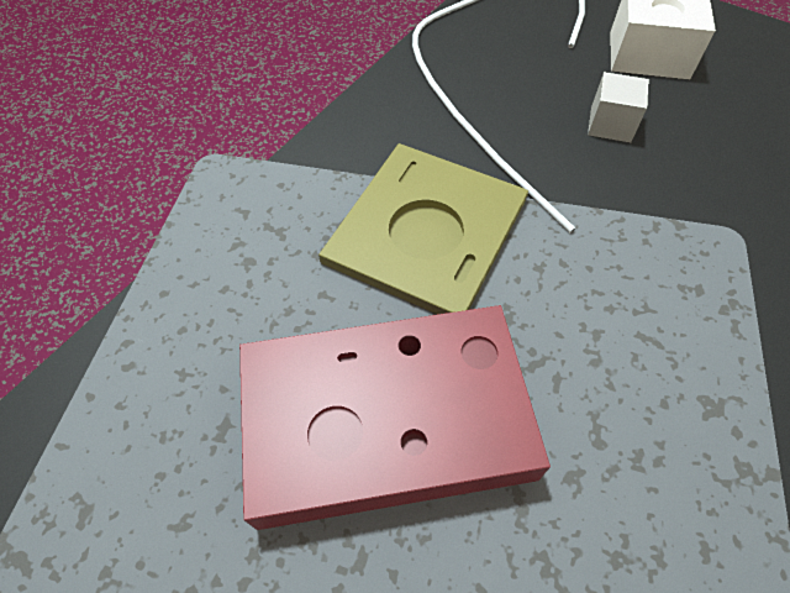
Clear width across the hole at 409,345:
0.5 inches
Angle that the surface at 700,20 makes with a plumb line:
90°
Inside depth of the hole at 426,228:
0.3 inches
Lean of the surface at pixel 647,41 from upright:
0°
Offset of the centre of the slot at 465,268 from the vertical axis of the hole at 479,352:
2.8 inches
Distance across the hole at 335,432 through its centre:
1.2 inches
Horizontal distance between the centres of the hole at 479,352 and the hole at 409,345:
1.6 inches
